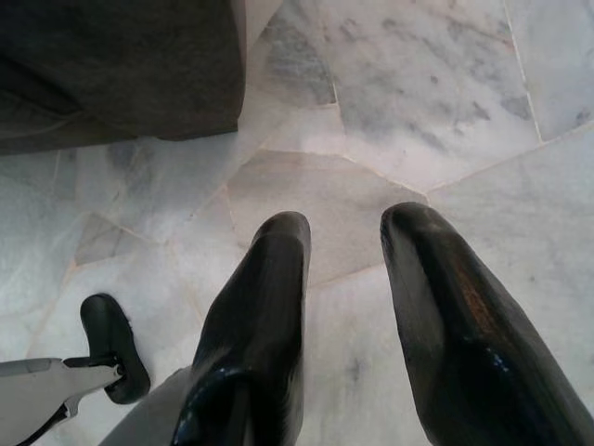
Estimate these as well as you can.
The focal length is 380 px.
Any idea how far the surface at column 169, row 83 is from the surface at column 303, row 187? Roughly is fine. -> Around 31 centimetres
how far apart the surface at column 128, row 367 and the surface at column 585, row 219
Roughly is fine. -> Around 80 centimetres
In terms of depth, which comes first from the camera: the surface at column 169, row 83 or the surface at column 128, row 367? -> The surface at column 169, row 83
